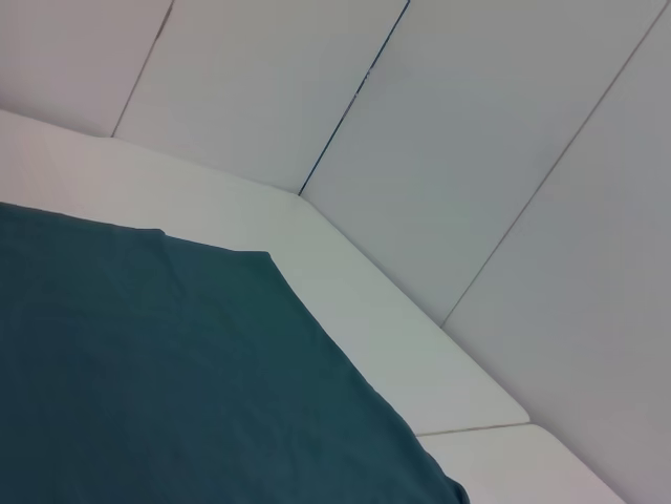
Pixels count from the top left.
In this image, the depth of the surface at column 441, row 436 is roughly 65.2 cm.
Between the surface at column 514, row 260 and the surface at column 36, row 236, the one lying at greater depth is the surface at column 514, row 260.
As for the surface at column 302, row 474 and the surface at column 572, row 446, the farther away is the surface at column 572, row 446.
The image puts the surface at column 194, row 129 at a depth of 97.4 cm.
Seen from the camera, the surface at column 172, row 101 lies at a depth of 92.7 cm.
